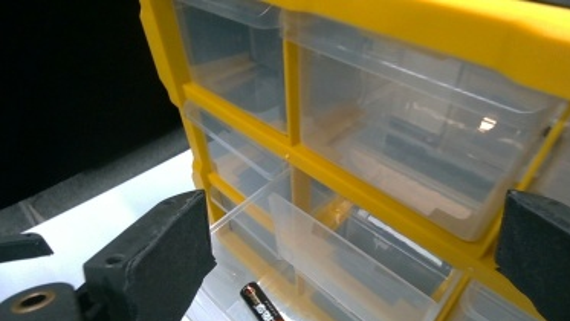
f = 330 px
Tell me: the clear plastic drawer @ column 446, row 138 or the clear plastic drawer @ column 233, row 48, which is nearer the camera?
That would be the clear plastic drawer @ column 446, row 138.
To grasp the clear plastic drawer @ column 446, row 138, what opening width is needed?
Probably around 11.1 centimetres.
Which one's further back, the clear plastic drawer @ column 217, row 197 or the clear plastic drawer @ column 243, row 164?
the clear plastic drawer @ column 217, row 197
